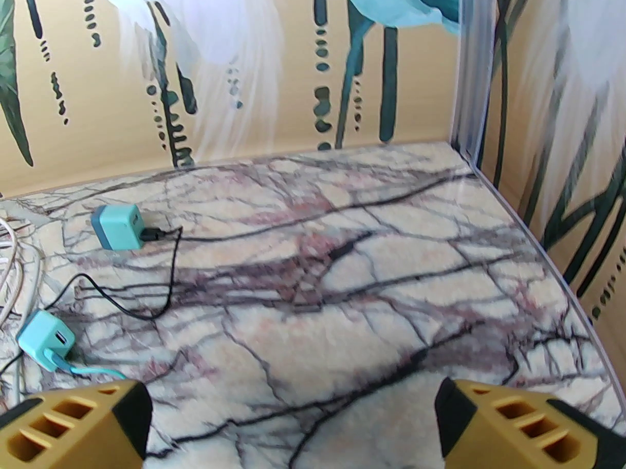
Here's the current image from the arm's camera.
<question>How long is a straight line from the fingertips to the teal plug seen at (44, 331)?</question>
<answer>0.214 m in a straight line.</answer>
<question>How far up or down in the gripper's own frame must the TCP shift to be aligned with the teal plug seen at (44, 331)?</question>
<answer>It's 0.080 m down in the gripper's frame.</answer>
